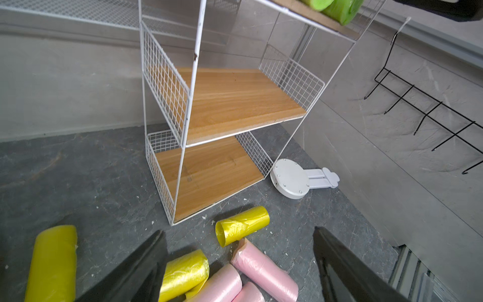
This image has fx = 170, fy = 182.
- Am I, at my fingertips, closer than 700 mm to the lime green roll @ 337,13? Return JSON.
- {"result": true}
- Am I, at my fingertips, closer than 500 mm to the pale pink roll @ 250,260? Return JSON.
- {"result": true}
- Am I, at my fingertips, closer than 400 mm to the glossy yellow roll @ 234,228? Return JSON.
- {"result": true}
